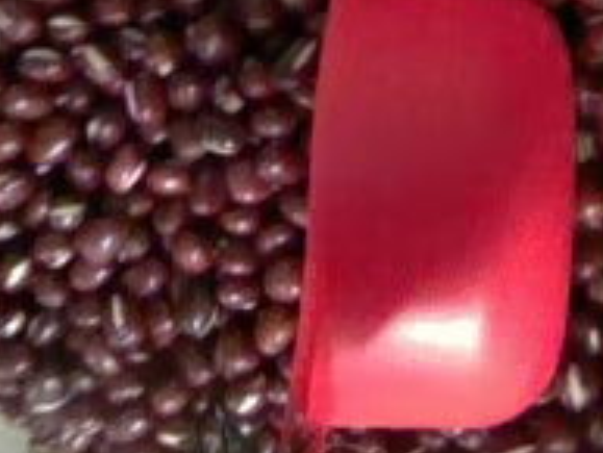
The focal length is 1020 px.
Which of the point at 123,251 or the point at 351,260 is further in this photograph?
the point at 123,251

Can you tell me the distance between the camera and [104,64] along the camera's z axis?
137 mm

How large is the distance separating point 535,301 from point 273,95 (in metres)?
0.043

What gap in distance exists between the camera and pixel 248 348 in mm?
145

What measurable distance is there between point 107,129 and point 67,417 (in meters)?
0.050

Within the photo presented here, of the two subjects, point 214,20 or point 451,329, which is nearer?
point 451,329

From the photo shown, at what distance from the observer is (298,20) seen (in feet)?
0.411

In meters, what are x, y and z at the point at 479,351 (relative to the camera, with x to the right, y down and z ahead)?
(0.019, 0.013, 0.110)

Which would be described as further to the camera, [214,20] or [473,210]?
[214,20]

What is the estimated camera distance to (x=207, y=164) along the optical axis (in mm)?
137

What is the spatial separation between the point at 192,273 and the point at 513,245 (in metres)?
0.052

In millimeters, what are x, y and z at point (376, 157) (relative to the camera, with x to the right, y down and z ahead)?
(8, -8, 109)

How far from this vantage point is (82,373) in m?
0.157

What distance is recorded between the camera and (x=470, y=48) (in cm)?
10.9

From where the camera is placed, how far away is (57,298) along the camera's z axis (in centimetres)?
15.3

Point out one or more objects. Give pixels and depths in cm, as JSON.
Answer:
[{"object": "red plastic scoop", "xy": [432, 201], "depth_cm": 10.8}, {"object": "small dark red-brown beans", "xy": [98, 217], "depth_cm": 14.6}]

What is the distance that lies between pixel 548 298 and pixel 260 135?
4.3 cm

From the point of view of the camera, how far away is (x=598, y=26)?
0.110 metres
